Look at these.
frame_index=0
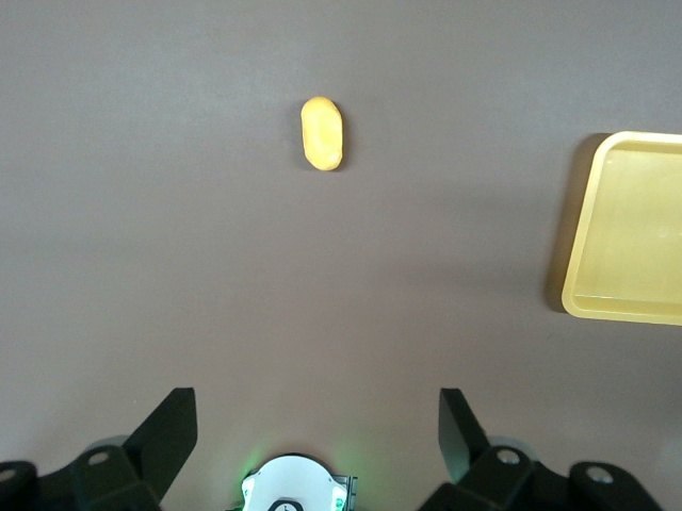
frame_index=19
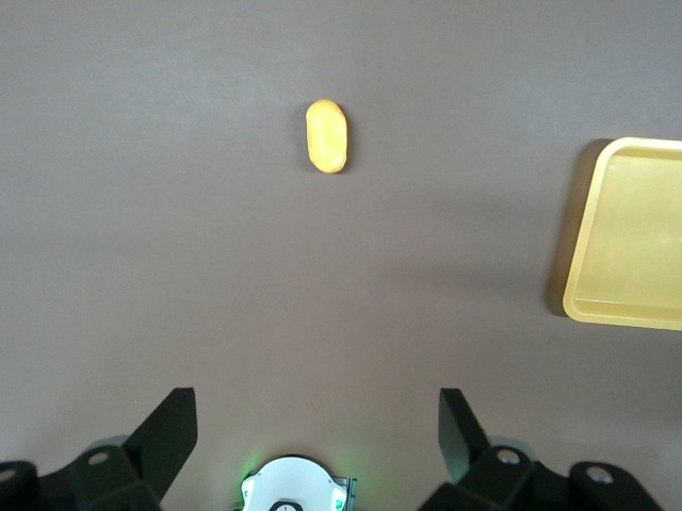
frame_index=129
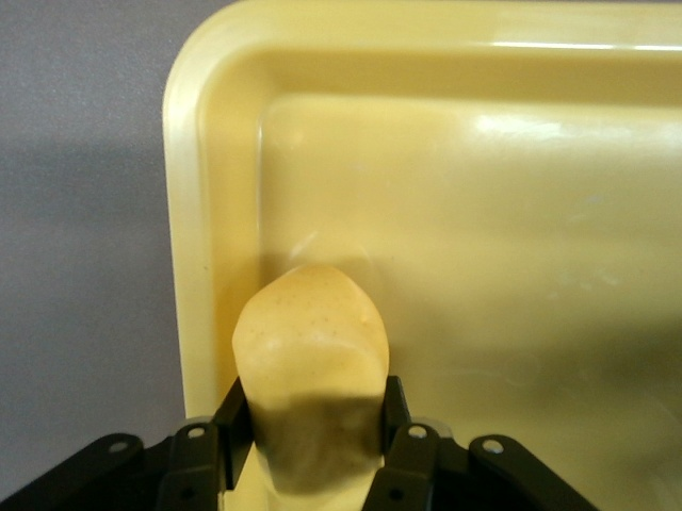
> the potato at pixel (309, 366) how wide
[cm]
~4.7 centimetres
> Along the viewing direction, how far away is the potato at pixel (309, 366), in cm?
~12.2 centimetres
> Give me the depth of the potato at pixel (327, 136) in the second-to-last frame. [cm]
~52.5 centimetres
